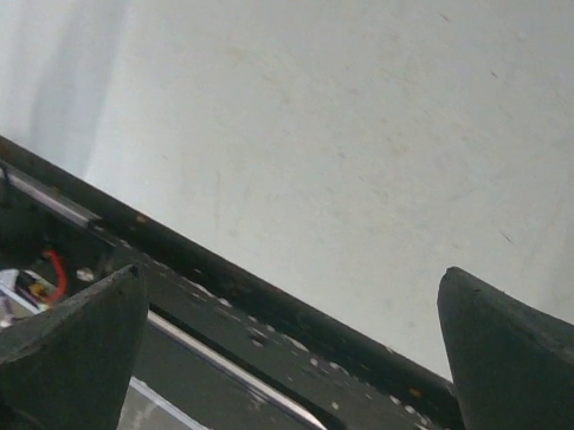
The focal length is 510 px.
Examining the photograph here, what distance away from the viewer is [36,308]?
55.3cm

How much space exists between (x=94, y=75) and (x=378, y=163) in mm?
302

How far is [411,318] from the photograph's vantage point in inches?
15.16

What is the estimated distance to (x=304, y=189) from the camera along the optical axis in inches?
16.42

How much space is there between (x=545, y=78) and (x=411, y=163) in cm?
10.5

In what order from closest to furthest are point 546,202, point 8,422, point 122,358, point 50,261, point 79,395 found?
1. point 8,422
2. point 79,395
3. point 122,358
4. point 546,202
5. point 50,261

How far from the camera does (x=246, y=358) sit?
1.461 feet

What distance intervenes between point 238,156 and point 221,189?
33mm

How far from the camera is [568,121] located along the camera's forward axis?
0.334 meters

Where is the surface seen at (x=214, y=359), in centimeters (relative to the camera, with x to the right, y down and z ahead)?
(-6.5, 13.0, 45.7)

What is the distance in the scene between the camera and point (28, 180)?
558mm

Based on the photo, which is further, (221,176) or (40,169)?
(40,169)

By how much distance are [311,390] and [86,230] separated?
0.892 feet

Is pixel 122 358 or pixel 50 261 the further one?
pixel 50 261

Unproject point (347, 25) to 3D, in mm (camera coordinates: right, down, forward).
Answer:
(47, -147, 396)

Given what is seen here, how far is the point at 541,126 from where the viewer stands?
0.342 metres

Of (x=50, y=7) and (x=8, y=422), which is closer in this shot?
(x=8, y=422)

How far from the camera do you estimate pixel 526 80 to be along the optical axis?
0.344 meters

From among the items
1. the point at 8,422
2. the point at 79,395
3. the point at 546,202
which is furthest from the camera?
the point at 546,202

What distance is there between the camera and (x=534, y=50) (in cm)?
34.1

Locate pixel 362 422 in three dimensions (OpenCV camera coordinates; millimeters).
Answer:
(60, 165, 401)

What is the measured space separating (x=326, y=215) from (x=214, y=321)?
0.143 meters

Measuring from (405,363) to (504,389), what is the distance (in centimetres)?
30.6
